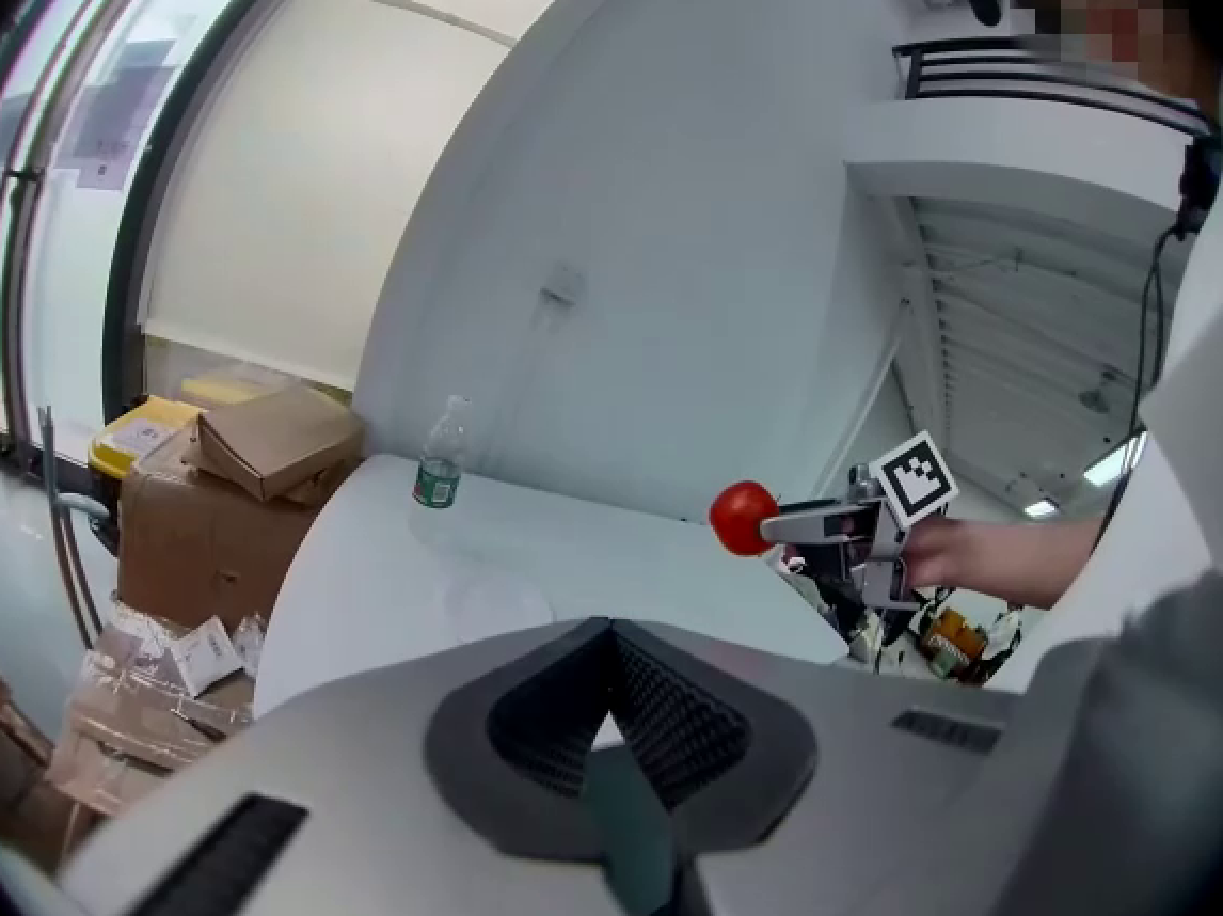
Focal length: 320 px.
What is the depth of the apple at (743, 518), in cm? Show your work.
Physical size: about 7.8 cm
Edge pixels: (743, 481), (743, 556)
Size in the image = 556 - 481 = 75 px
Distance from the camera = focal length * physical size / size in the image = 320 * 7.8 / 75 = 33.3 cm
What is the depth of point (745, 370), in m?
1.07
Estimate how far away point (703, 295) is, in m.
0.87
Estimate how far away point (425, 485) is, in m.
0.43
